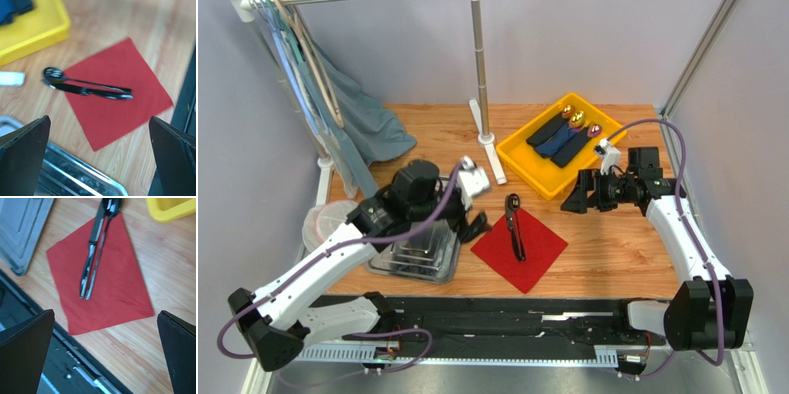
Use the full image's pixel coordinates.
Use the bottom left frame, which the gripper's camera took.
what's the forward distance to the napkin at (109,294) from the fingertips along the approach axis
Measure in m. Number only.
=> 0.127
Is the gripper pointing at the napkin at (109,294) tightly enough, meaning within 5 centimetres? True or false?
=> false
